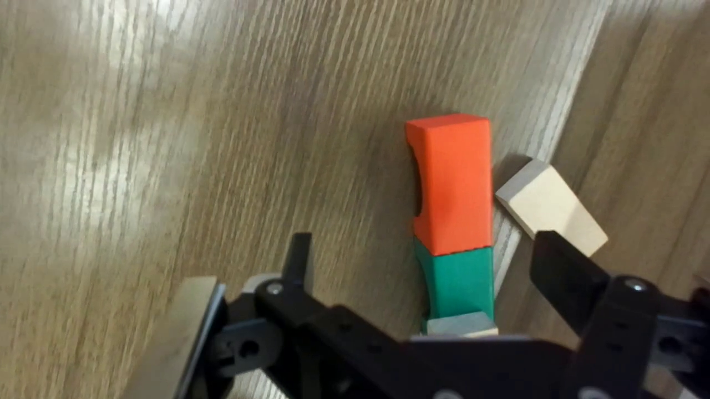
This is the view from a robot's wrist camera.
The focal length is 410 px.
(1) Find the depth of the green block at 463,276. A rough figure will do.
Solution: ~195 millimetres
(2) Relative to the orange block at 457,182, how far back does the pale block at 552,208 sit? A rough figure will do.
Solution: ~29 millimetres
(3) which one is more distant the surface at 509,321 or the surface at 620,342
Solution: The surface at 509,321
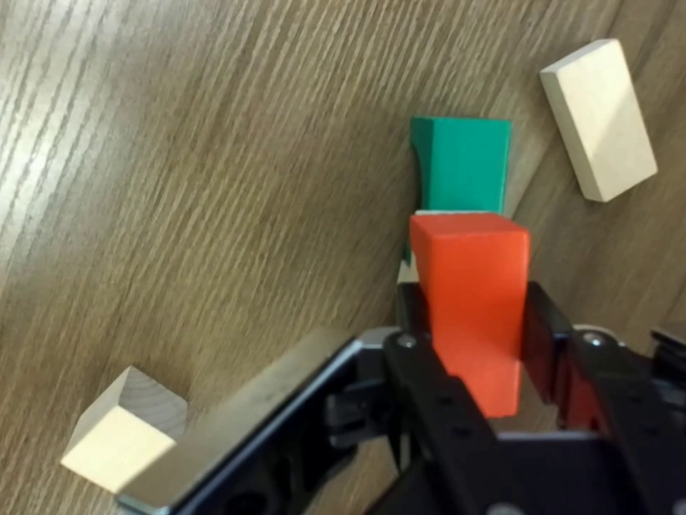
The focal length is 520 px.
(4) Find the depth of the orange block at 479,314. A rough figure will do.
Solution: ~154 millimetres
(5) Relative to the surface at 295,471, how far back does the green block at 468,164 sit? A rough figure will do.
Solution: ~78 millimetres
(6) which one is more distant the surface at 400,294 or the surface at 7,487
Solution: The surface at 7,487
